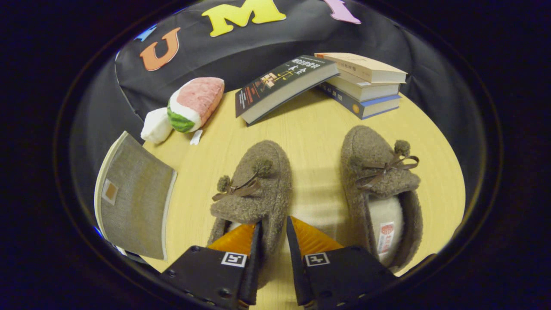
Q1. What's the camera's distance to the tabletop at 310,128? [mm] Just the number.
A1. 259

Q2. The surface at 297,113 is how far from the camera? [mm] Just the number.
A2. 304

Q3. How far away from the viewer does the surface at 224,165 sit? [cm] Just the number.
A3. 24.3

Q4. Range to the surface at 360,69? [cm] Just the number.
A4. 19.6

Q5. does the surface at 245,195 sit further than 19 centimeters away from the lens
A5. no

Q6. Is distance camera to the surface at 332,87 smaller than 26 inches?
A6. yes

